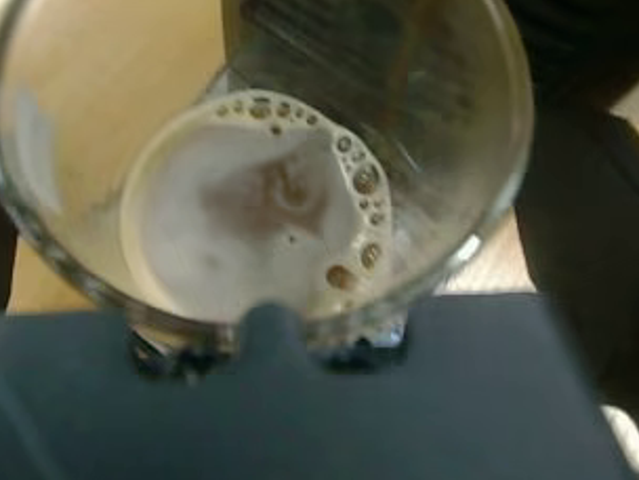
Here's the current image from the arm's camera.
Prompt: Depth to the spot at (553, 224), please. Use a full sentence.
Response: Relative to the camera, the spot at (553, 224) sits at a depth of 10.3cm.

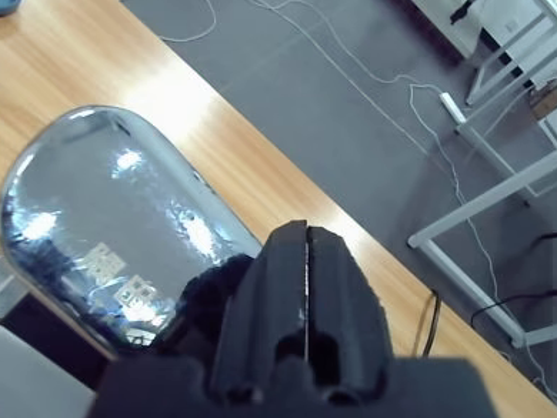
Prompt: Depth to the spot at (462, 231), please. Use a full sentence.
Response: Relative to the camera, the spot at (462, 231) sits at a depth of 218.5cm.

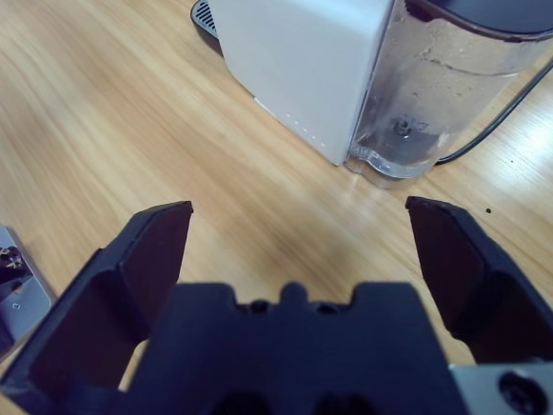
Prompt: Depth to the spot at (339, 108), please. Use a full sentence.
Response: Relative to the camera, the spot at (339, 108) sits at a depth of 21.5cm.

